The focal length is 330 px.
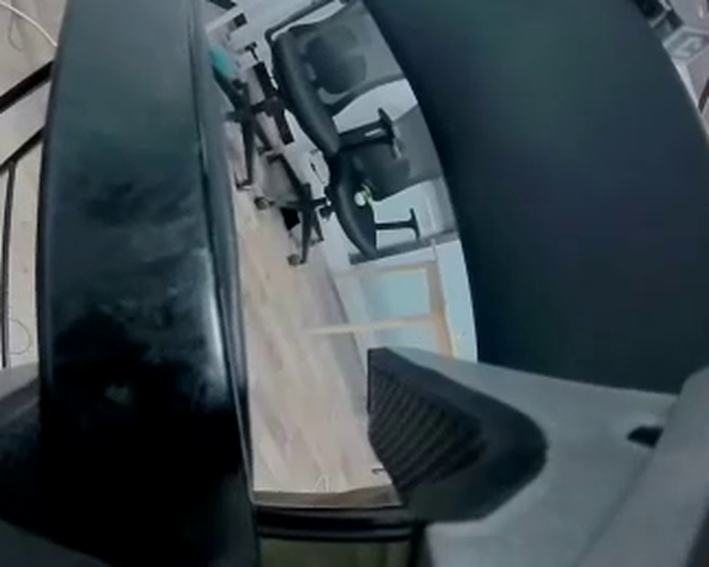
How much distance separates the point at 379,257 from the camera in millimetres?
2611

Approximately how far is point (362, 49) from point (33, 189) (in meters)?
1.553

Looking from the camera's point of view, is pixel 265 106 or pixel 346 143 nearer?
pixel 265 106

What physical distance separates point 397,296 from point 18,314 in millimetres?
2562

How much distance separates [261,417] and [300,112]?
1.237 m

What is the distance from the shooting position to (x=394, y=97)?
1.819m

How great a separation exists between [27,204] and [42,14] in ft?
1.979

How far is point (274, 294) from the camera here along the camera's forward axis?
162.2 cm

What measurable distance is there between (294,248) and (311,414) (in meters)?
0.941

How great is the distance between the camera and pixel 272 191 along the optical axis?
5.718 ft

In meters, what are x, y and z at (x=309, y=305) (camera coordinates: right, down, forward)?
(-0.261, 0.135, 2.019)

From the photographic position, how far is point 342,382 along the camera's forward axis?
2.374m

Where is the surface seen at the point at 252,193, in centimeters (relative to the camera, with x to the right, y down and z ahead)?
(-49.2, -43.9, 154.4)

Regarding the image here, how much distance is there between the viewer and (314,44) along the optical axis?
1.314 meters

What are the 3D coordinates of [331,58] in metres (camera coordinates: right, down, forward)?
(-0.049, -1.073, 1.377)

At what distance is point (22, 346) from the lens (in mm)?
473

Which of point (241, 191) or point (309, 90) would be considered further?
point (241, 191)

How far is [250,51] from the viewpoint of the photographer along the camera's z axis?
5.466 ft

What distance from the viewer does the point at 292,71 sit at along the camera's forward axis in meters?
0.977

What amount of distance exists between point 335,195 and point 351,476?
6.441ft
